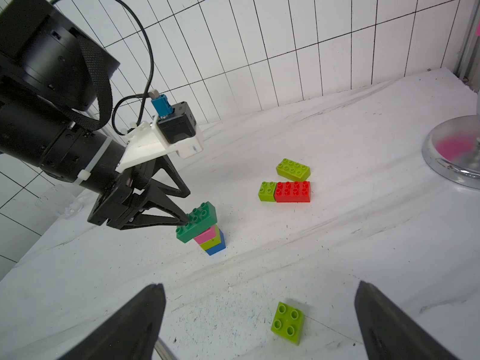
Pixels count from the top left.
(1) How far apart sideways are the gripper tips and the half-built spoon @ [211, 238], and in what direction? Tell me briefly.
Solution: Taken left-right from the claw, the half-built spoon @ [211, 238] is located 8.1 centimeters left.
(2) In the approach direction, what's the distance between the fingertips and the half-built spoon @ [211, 238]? Tell me briefly.
Solution: The approach depth from the fingertips to the half-built spoon @ [211, 238] is about 19.5 centimeters.
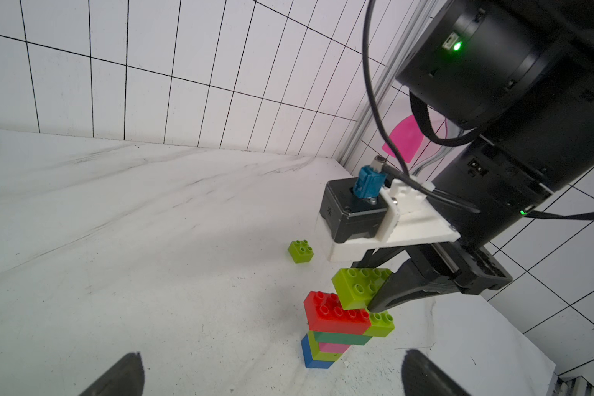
(3) How far apart sideways are the gripper tips and the red block @ [334, 319], and in what direction? Tell me briefly.
Solution: Taken left-right from the claw, the red block @ [334, 319] is located 6.6 centimeters right.
(4) In the approach direction, what's the distance between the fingertips and the red block @ [334, 319]? Tell me briefly.
Solution: The approach depth from the fingertips to the red block @ [334, 319] is about 11.8 centimeters.
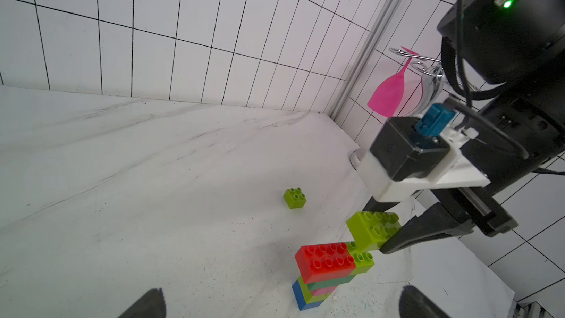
(5) How far apart sideways are the gripper tips and the small lime square brick @ [295, 198], and in what direction? Tell me briefly.
Solution: Taken left-right from the claw, the small lime square brick @ [295, 198] is located 3.5 centimeters right.
(6) In the approach direction, what's the distance between the fingertips and the lime rectangular brick @ [373, 228]? Tell me briefly.
Solution: The approach depth from the fingertips to the lime rectangular brick @ [373, 228] is about 11.3 centimeters.
